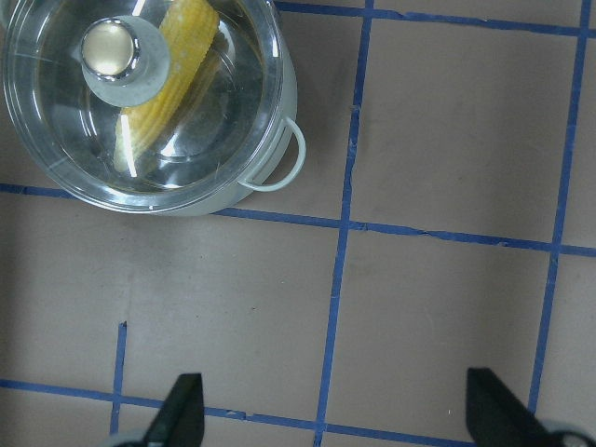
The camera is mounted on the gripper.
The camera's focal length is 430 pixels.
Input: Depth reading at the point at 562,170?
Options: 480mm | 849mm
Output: 480mm
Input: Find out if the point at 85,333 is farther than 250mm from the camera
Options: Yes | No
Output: Yes
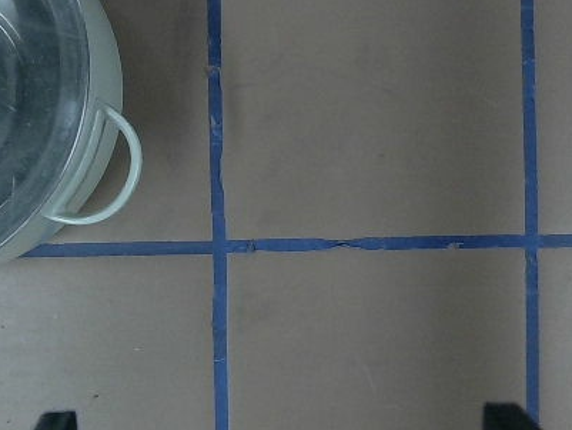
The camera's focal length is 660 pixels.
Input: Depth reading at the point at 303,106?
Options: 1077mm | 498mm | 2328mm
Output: 498mm
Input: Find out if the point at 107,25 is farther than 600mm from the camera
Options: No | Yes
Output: No
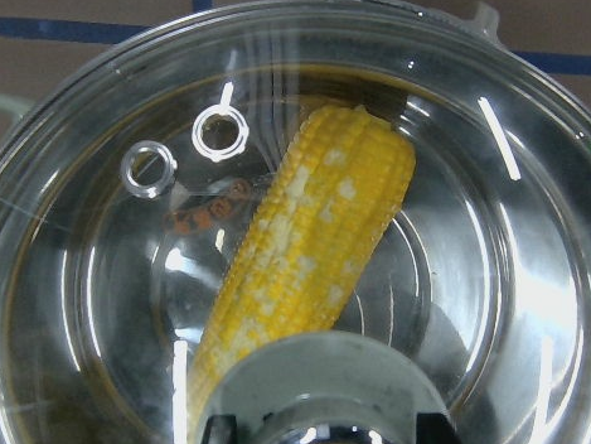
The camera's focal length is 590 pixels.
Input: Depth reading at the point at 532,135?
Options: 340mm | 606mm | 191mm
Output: 191mm
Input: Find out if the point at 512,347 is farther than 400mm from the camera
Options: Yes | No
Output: No
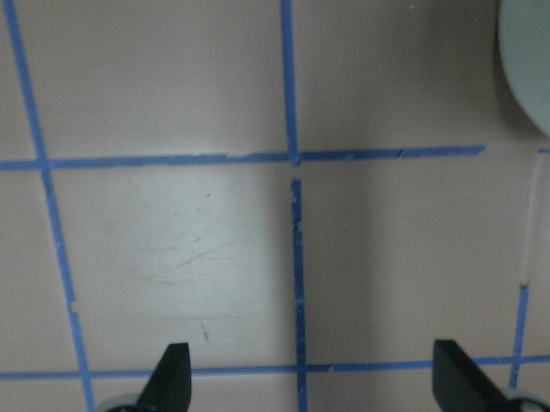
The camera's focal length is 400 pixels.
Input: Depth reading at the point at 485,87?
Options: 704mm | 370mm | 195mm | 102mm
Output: 370mm
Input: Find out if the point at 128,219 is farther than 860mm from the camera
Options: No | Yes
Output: No
